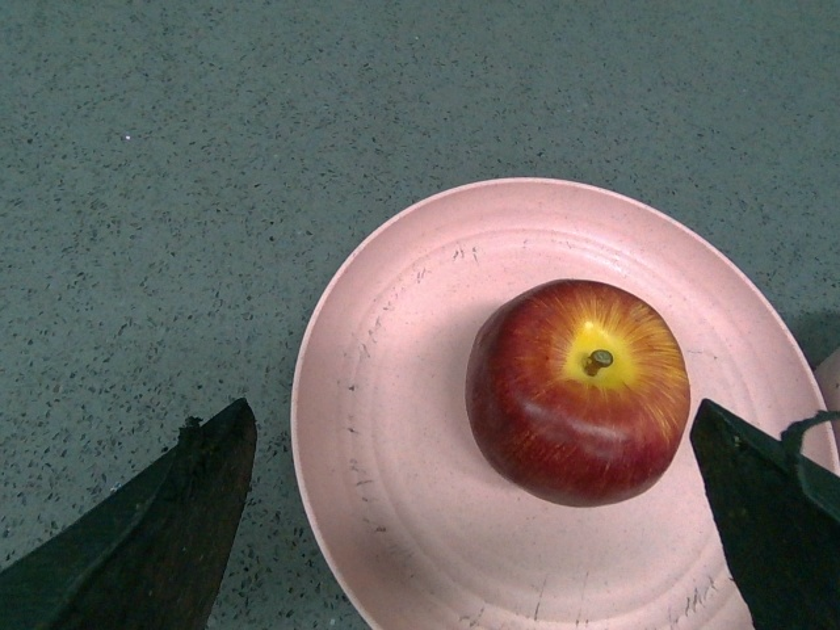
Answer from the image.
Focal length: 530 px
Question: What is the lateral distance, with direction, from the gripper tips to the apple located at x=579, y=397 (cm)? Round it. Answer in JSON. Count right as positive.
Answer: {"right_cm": 4}

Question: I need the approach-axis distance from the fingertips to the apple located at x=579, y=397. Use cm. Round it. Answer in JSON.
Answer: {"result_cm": 5}

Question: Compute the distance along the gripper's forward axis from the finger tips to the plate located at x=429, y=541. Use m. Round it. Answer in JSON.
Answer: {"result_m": 0.06}

